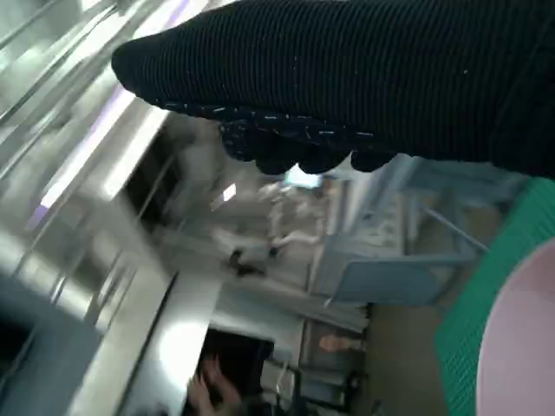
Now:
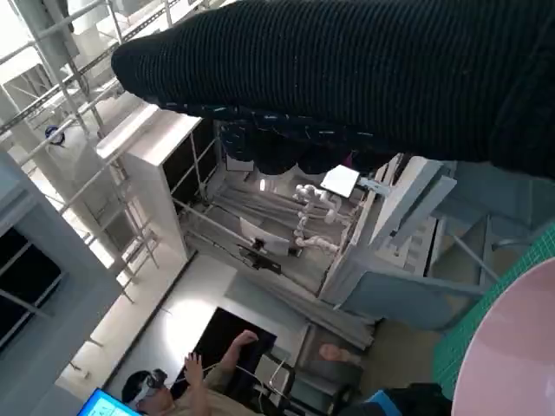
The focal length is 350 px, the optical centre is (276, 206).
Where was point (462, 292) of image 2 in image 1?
[446, 263]
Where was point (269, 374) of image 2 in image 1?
[274, 380]
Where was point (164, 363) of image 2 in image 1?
[166, 393]
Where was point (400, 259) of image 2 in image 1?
[378, 238]
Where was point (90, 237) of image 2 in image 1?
[60, 283]
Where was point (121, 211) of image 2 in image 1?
[89, 248]
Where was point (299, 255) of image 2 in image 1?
[279, 255]
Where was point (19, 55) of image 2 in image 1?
out of view
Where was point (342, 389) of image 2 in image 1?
[349, 376]
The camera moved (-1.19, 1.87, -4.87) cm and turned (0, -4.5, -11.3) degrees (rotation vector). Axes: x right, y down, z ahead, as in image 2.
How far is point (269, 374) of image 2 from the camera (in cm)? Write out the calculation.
In image 1: (274, 380)
Lens distortion: small
Corrected for the turn = (274, 380) rotated by (0, 4.5, 11.3) degrees = (267, 379)
Disparity in y = 379 − 374 = 5 px, too small to triangulate
Estimated depth ≈ 297.8 cm
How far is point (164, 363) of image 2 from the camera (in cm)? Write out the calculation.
In image 1: (166, 393)
Lens distortion: small
Corrected for the turn = (166, 393) rotated by (0, 4.5, 11.3) degrees = (162, 366)
Disparity in y = 366 − 363 = 3 px, too small to triangulate
Estimated depth ≈ 376.1 cm
